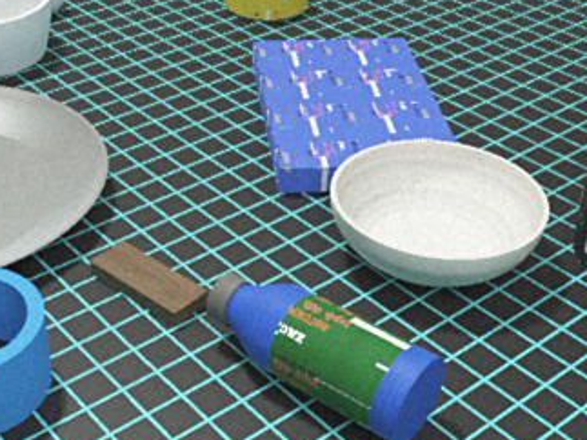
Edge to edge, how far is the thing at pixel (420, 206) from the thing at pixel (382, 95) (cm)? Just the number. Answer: 0.9
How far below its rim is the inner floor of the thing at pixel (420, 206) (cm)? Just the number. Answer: 4.1
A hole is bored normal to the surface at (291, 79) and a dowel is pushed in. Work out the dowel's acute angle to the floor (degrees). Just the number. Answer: 90
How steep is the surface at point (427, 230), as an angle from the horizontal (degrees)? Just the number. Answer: 0
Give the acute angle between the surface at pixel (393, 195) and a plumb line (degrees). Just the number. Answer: 47
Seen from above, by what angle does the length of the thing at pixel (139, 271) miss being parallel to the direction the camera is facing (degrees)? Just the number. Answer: 53
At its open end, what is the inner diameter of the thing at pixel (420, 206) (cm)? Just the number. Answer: 13.5
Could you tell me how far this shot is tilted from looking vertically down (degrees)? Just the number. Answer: 55
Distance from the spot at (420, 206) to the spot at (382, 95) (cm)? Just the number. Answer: 13.8
